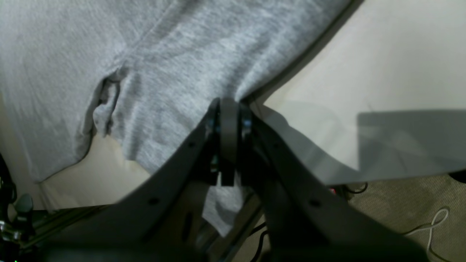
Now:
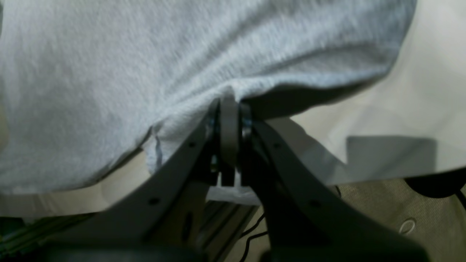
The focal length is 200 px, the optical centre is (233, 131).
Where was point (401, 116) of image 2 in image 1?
out of view
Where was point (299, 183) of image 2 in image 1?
on the gripper
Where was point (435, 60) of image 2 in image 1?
out of view
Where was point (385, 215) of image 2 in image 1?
[418, 205]
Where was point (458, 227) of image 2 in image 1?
out of view
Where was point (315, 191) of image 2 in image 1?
on the gripper
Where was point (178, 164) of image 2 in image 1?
on the gripper
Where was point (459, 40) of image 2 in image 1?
out of view
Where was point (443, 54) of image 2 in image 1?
out of view
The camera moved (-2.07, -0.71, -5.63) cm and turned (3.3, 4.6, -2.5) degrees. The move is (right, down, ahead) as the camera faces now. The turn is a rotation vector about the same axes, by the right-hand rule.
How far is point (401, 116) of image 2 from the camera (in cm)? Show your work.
Same point in image 1: out of view, so can't triangulate
Estimated depth ≈ 12.1 cm
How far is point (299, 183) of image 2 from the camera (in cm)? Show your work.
Same point in image 1: it moves with the camera, so can't triangulate
Estimated depth ≈ 6.4 cm
